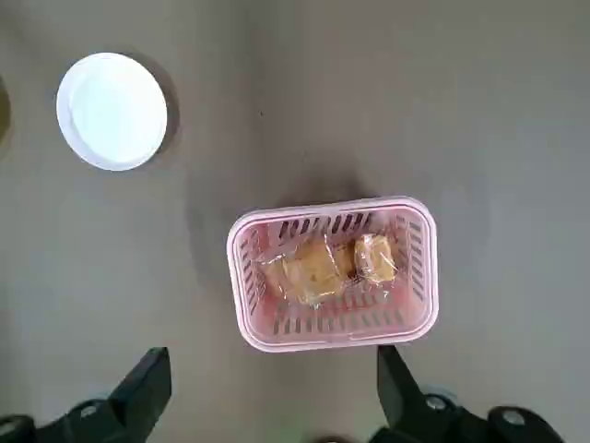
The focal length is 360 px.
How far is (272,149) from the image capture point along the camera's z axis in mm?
595

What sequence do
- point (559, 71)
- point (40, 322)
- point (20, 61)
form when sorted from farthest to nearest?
1. point (40, 322)
2. point (20, 61)
3. point (559, 71)

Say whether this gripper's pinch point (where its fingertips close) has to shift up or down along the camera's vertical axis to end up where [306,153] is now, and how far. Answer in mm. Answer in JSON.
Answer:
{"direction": "up", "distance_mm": 170}

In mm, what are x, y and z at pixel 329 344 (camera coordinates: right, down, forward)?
(44, 162, 474)

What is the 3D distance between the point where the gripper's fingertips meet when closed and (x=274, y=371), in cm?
56.9

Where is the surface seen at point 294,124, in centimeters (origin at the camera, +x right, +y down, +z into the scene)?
(-0.3, -16.2, 58.5)

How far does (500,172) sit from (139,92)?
60.5cm

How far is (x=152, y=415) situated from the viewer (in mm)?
121

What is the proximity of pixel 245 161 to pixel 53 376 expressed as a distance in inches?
22.49

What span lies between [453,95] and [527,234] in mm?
266

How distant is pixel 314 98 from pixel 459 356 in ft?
1.73

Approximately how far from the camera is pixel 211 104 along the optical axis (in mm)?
585

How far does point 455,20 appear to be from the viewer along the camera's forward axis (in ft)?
1.77

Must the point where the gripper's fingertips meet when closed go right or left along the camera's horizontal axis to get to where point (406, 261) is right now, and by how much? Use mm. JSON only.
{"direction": "right", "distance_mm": 180}

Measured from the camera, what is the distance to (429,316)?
481 mm

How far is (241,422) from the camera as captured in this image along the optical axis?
70.1cm

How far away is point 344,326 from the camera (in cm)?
48.6

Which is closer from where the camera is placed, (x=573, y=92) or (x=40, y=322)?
(x=573, y=92)

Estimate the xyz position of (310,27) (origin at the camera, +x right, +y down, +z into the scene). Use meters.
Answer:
(0.022, -0.305, 0.554)

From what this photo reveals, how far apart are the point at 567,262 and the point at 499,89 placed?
0.32m

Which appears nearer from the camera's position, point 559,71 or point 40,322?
point 559,71

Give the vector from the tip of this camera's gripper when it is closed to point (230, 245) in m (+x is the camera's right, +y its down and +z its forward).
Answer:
(-0.078, -0.025, 0.313)

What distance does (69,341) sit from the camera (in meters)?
0.68

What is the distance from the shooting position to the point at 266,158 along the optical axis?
1.963 ft

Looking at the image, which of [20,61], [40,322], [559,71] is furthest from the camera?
[40,322]

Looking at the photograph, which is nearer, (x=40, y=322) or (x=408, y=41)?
(x=408, y=41)

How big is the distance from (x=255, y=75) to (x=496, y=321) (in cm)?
59.3
